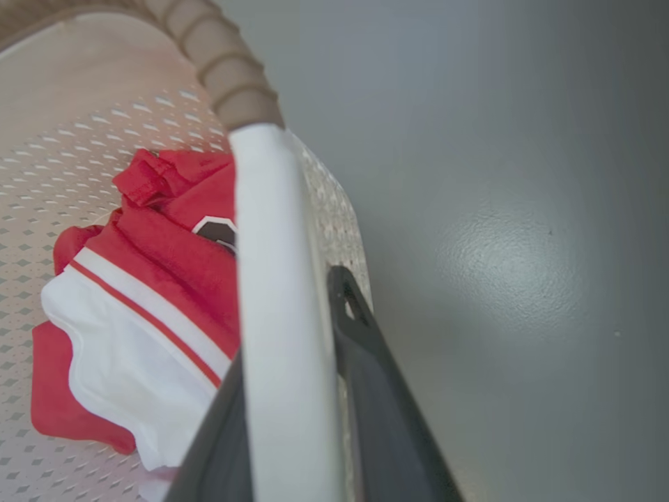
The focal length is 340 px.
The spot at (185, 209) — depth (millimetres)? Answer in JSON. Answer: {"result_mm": 169}
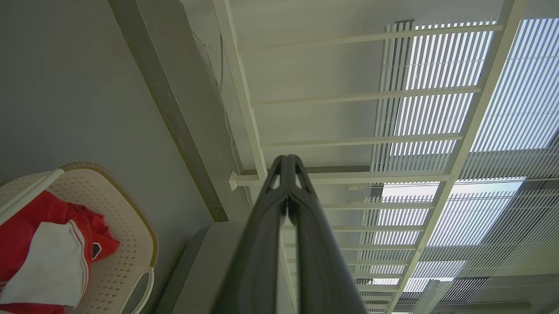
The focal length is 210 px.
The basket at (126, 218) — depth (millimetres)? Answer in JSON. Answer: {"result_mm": 426}
